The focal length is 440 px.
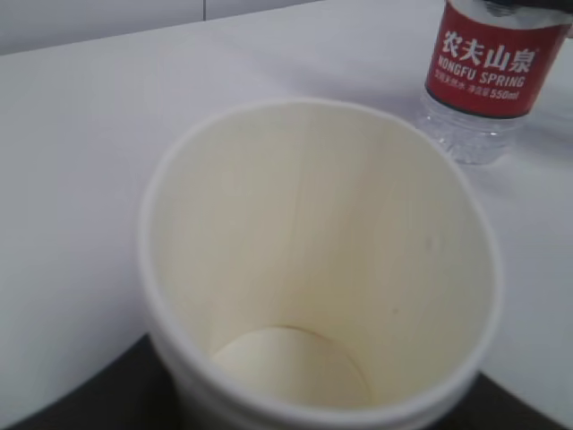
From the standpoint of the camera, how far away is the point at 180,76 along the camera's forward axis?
32.6 centimetres

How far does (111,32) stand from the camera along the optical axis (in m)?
0.387

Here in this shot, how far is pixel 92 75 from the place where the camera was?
12.15 inches

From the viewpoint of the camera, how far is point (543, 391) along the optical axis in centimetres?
15.0

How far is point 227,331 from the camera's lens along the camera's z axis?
14.5cm

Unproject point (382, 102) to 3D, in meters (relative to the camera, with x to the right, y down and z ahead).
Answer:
(0.073, -0.074, 0.334)

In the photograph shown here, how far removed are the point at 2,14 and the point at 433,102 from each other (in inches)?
11.97

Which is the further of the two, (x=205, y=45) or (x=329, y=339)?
(x=205, y=45)

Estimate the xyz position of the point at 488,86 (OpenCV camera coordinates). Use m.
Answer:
(0.107, -0.060, 0.235)

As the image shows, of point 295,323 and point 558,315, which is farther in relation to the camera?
point 558,315

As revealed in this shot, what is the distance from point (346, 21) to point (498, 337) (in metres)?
0.426

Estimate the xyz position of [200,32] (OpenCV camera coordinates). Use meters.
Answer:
(-0.080, -0.156, 0.411)

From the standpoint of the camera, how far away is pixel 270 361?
147 millimetres

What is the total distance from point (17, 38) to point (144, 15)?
11.1cm

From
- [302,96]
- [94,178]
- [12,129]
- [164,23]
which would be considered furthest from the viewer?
[164,23]

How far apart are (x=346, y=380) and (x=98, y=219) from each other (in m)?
0.122

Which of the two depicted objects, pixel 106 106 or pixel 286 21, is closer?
pixel 106 106

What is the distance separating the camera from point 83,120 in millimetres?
257

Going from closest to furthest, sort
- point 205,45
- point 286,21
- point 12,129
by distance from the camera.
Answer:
point 12,129 → point 205,45 → point 286,21

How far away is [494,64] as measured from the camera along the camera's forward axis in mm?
227

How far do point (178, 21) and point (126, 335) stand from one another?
0.364m

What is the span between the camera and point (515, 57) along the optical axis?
22.3cm

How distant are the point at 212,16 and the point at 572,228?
381 millimetres
